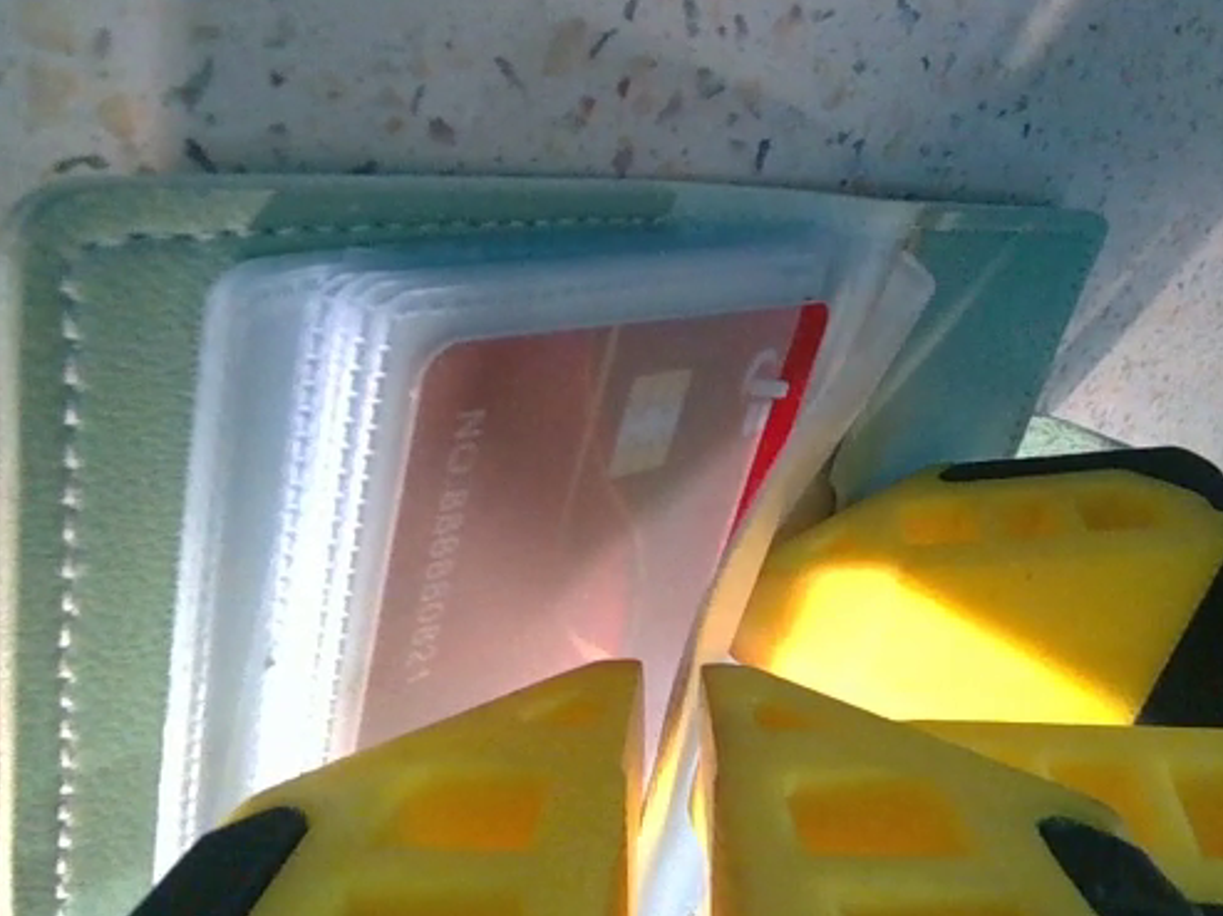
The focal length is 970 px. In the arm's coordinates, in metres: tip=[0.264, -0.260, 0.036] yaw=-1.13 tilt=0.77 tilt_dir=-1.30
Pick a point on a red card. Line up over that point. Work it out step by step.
Red card: at (584, 510)
Where the gripper would land: (586, 637)
Gap right in the image ≈ 0.000 m
Gap up in the image ≈ 0.017 m
Image right, in the arm's axes = (cos(yaw), sin(yaw)) = (cos(-1.13), sin(-1.13)) = (0.427, -0.904)
Image up, in the arm's axes = (-sin(yaw), cos(yaw)) = (0.904, 0.427)
Move = gap right · image right + gap up · image up = 0.000 · (0.427, -0.904) + 0.017 · (0.904, 0.427) = (0.015, 0.007) m
New position = tip + move = (0.264, -0.260) + (0.015, 0.007) = (0.279, -0.253) m
Distance to move = √(0.015² + 0.007²) = 0.017 m
Lined up already (within 0.02 m)? 0.017 < 0.02, so yes
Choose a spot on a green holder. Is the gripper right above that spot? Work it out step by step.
Green holder: at (50, 510)
Where the gripper would land: (586, 637)
Gap right in the image ≈ -0.038 m
Gap up in the image ≈ 0.038 m
Image right, in the arm's axes = (cos(yaw), sin(yaw)) = (cos(-1.13), sin(-1.13)) = (0.427, -0.904)
Image up, in the arm's axes = (-sin(yaw), cos(yaw)) = (0.904, 0.427)
Move = gap right · image right + gap up · image up = -0.038 · (0.427, -0.904) + 0.038 · (0.904, 0.427) = (0.018, 0.051) m
New position = tip + move = (0.264, -0.260) + (0.018, 0.051) = (0.282, -0.209) m
Distance to move = √(0.018² + 0.051²) = 0.054 m
Lined up (within 0.02 m)? 0.054 ≥ 0.02, so no
